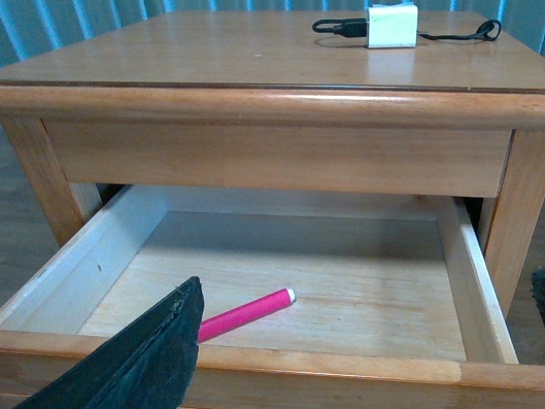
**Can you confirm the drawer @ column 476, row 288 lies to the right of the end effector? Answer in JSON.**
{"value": true}

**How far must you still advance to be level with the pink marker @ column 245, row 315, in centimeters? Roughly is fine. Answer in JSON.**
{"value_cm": 19}

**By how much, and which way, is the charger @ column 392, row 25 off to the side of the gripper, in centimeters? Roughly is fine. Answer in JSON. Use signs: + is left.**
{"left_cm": -5}

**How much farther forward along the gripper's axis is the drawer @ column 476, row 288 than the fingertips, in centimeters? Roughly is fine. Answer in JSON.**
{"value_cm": 16}

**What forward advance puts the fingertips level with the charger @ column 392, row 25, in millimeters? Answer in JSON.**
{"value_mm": 339}

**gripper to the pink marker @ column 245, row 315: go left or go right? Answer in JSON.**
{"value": "left"}

